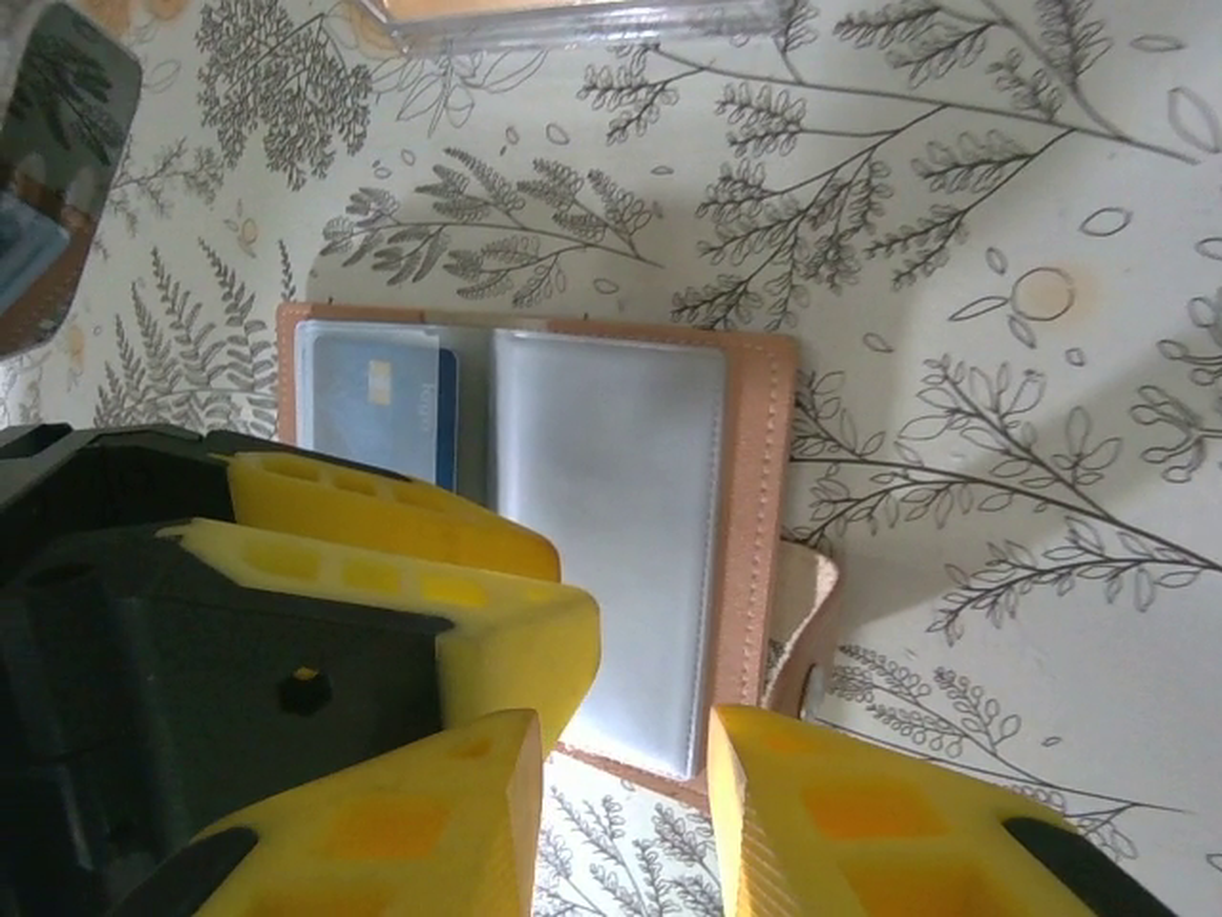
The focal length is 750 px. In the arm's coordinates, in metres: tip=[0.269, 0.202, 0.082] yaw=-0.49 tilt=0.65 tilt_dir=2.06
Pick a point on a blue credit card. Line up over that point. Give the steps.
Blue credit card: pixel (384, 400)
Spot straight below the gripper: (802, 603)
Error right in the picture: about -0.105 m
Error up in the picture: about 0.042 m
Picture right, in the arm's axes = (cos(yaw), sin(yaw)) = (cos(-0.49), sin(-0.49)) = (0.882, -0.471)
Picture up, in the arm's axes = (-sin(yaw), cos(yaw)) = (0.471, 0.882)
Move = error right * picture right + error up * picture up = -0.105 * (0.882, -0.471) + 0.042 * (0.471, 0.882) = (-0.073, 0.086) m
New position = tip + move = (0.269, 0.202) + (-0.073, 0.086) = (0.196, 0.288) m
Distance to move = sqrt((-0.073)^2 + 0.086^2) = 0.113 m
Lined up already (within 0.02 m)? 0.113 >= 0.02, so no
